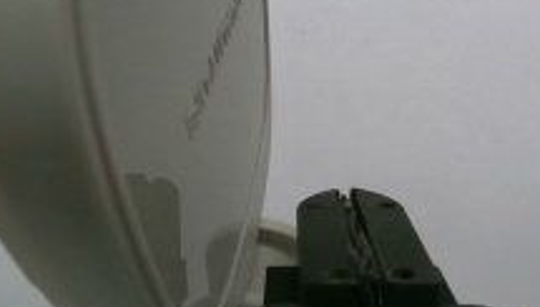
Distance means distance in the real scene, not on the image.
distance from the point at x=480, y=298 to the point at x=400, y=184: 0.065 metres
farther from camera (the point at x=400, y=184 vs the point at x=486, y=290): The point at x=400, y=184
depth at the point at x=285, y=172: 0.262 metres
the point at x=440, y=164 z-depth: 0.254 metres
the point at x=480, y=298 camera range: 0.201 metres
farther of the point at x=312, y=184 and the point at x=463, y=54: The point at x=463, y=54
